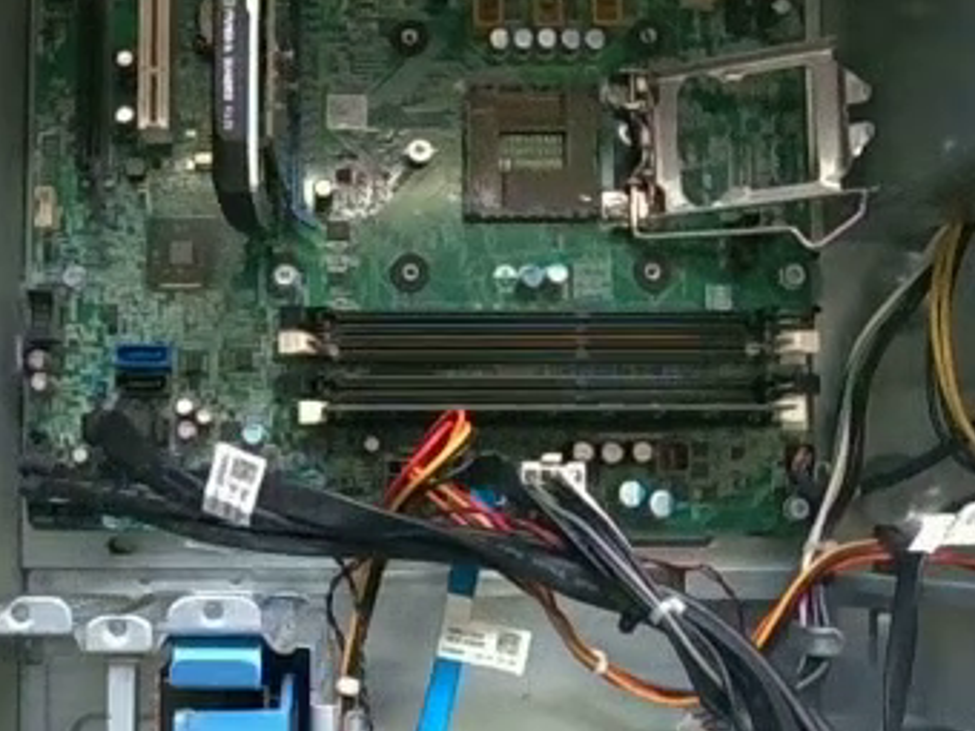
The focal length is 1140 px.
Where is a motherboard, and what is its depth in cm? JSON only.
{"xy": [443, 98], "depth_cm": 35.8}
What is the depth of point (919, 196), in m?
0.313
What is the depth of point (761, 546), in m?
0.357
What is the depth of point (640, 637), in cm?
36.2
